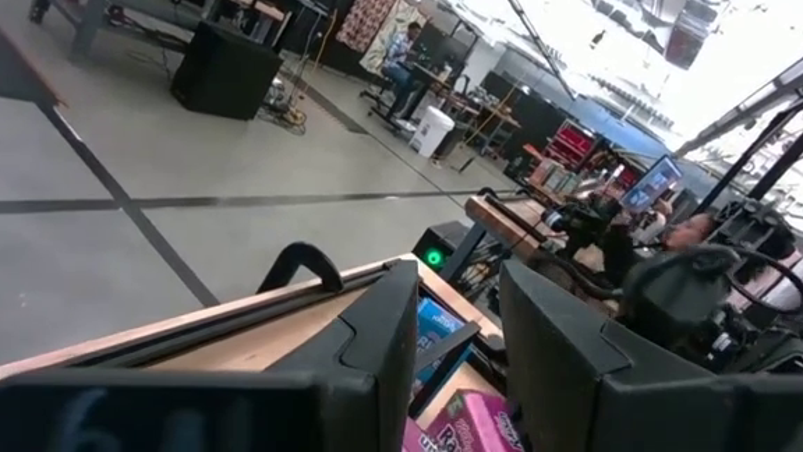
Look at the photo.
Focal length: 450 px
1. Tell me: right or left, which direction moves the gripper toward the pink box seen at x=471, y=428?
right
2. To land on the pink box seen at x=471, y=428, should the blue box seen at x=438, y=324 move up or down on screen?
down
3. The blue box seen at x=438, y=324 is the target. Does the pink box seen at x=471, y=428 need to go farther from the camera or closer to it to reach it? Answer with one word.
farther
